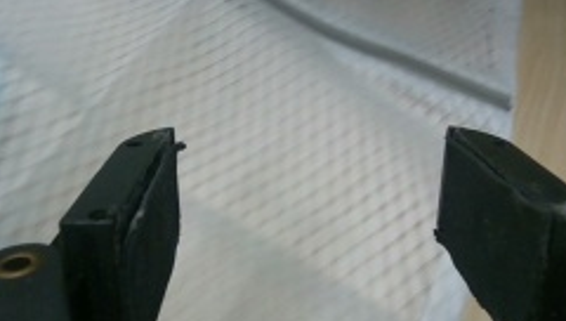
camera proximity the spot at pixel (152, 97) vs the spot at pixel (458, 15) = spot at pixel (152, 97)
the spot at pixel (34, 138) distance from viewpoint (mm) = 185
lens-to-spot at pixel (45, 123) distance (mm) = 189
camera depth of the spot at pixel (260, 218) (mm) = 186
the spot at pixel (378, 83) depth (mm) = 232
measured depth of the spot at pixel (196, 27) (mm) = 230
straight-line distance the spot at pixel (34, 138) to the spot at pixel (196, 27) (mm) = 87
